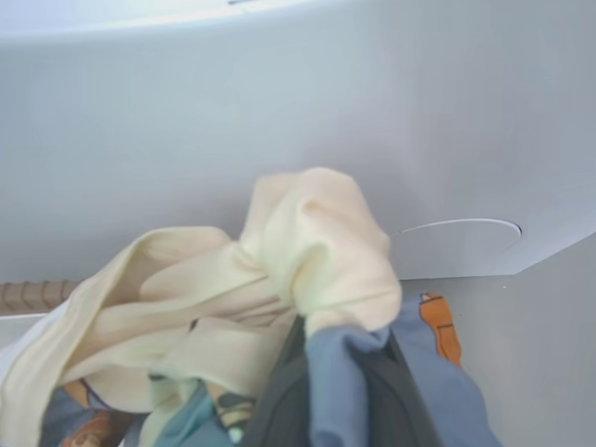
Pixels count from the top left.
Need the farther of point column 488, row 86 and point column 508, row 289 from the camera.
Between point column 488, row 86 and point column 508, row 289, the more distant from the lens is point column 508, row 289.
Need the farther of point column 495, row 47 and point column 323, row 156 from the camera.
Between point column 495, row 47 and point column 323, row 156, the more distant from the lens is point column 323, row 156.
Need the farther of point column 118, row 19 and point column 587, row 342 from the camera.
Between point column 118, row 19 and point column 587, row 342, the more distant from the lens is point column 587, row 342.
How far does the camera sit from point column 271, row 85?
The distance between the camera and point column 271, row 85 comes out to 91 millimetres.
